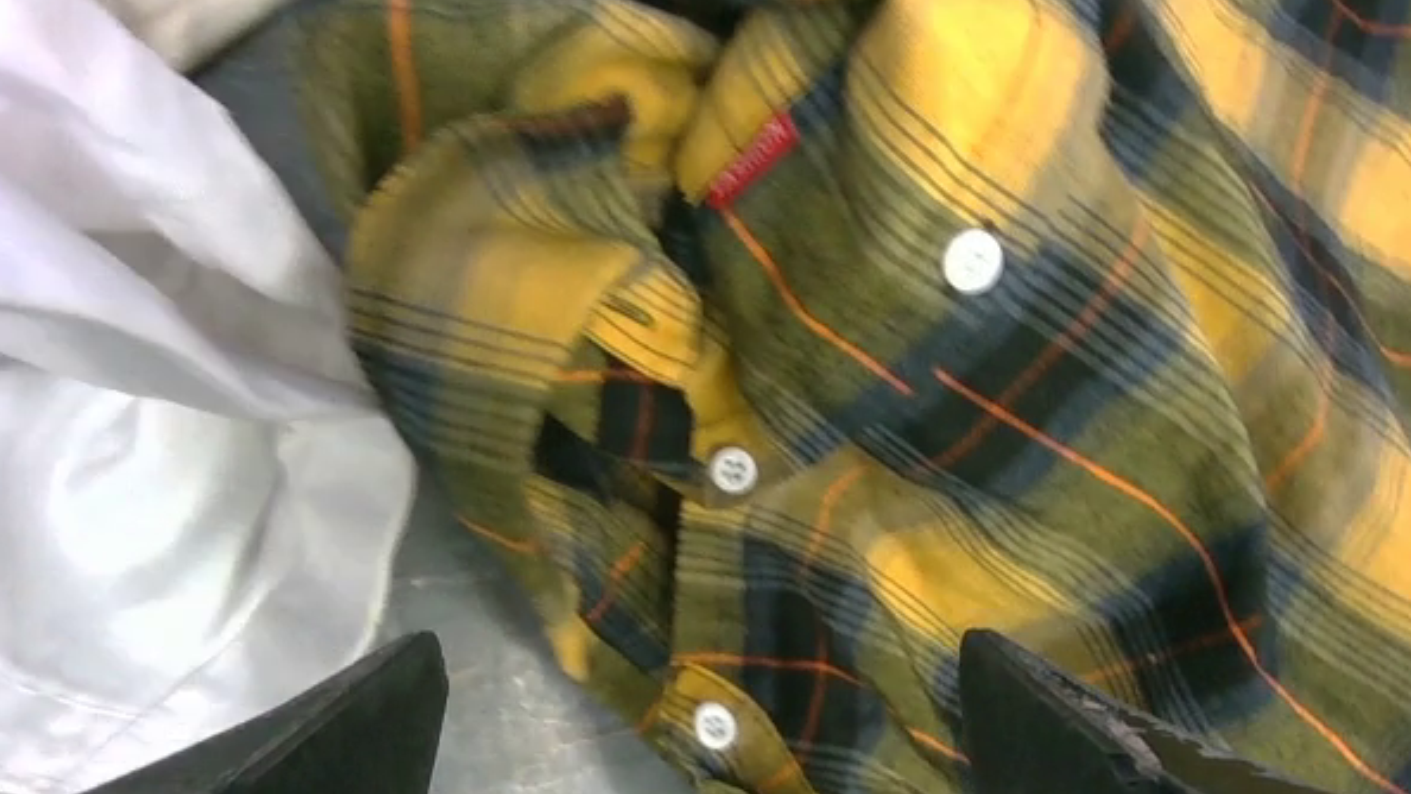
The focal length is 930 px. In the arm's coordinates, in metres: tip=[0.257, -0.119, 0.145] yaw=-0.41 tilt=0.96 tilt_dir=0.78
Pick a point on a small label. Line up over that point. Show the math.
Small label: at (777, 139)
Spot straight below the gripper: (485, 595)
Error right in the image ~ 0.039 m
Error up in the image ~ 0.103 m
Image right, in the arm's axes = (cos(yaw), sin(yaw)) = (cos(-0.41), sin(-0.41)) = (0.917, -0.399)
Image up, in the arm's axes = (-sin(yaw), cos(yaw)) = (0.399, 0.917)
Move = error right * image right + error up * image up = 0.039 * (0.917, -0.399) + 0.103 * (0.399, 0.917) = (0.077, 0.079) m
Target = tip + move = (0.257, -0.119) + (0.077, 0.079) = (0.334, -0.040) m
Distance to move = sqrt(0.077**2 + 0.079**2) = 0.110 m
Lined up before the move (within 0.02 m)? 0.110 >= 0.02, so no
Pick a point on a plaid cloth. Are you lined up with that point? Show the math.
Plaid cloth: at (656, 205)
Spot straight below the gripper: (485, 595)
Error right in the image ~ 0.023 m
Error up in the image ~ 0.094 m
Image right, in the arm's axes = (cos(yaw), sin(yaw)) = (cos(-0.41), sin(-0.41)) = (0.917, -0.399)
Image up, in the arm's axes = (-sin(yaw), cos(yaw)) = (0.399, 0.917)
Move = error right * image right + error up * image up = 0.023 * (0.917, -0.399) + 0.094 * (0.399, 0.917) = (0.059, 0.077) m
Target = tip + move = (0.257, -0.119) + (0.059, 0.077) = (0.316, -0.042) m
Distance to move = sqrt(0.059**2 + 0.077**2) = 0.097 m
Lined up (within 0.02 m)? 0.097 >= 0.02, so no
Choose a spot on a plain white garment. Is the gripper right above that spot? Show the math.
Plain white garment: at (176, 471)
Spot straight below the gripper: (485, 595)
Error right in the image ~ -0.077 m
Error up in the image ~ 0.035 m
Image right, in the arm's axes = (cos(yaw), sin(yaw)) = (cos(-0.41), sin(-0.41)) = (0.917, -0.399)
Image up, in the arm's axes = (-sin(yaw), cos(yaw)) = (0.399, 0.917)
Move = error right * image right + error up * image up = -0.077 * (0.917, -0.399) + 0.035 * (0.399, 0.917) = (-0.057, 0.063) m
Target = tip + move = (0.257, -0.119) + (-0.057, 0.063) = (0.200, -0.056) m
Distance to move = sqrt((-0.057)**2 + 0.063**2) = 0.085 m
Lined up (within 0.02 m)? 0.085 >= 0.02, so no
